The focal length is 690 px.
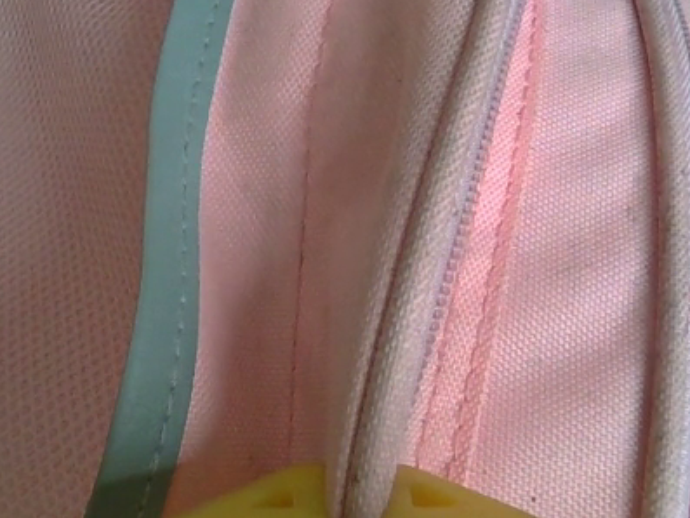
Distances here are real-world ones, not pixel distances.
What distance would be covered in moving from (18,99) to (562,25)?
0.106 meters

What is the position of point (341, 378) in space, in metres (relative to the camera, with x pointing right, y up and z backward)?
(0.000, -0.015, -0.085)

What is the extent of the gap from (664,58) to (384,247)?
69 mm

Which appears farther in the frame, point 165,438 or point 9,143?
point 9,143

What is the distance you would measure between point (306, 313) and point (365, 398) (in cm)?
2.3

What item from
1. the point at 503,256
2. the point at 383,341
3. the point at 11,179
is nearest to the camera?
the point at 383,341

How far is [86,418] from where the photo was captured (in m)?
0.113

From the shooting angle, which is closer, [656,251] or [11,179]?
[656,251]

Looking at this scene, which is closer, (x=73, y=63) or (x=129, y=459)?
(x=129, y=459)

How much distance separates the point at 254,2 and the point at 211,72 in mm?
14

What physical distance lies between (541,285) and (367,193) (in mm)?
30

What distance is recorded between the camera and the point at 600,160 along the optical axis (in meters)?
0.111

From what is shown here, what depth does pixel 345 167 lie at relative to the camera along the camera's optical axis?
10.1cm

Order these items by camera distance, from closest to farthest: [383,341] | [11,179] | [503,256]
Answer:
[383,341]
[503,256]
[11,179]

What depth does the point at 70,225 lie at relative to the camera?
126mm

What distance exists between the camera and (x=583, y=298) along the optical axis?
0.336ft

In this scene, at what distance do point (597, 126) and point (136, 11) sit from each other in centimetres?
8.9

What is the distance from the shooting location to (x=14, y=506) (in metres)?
0.111

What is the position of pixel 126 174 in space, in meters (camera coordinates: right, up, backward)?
(-0.040, 0.015, -0.125)

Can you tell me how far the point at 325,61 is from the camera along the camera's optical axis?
108mm

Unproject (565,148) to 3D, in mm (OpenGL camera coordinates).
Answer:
(35, 18, -110)

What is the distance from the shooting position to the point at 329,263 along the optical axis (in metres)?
0.099

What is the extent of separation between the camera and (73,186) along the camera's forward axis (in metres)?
0.128
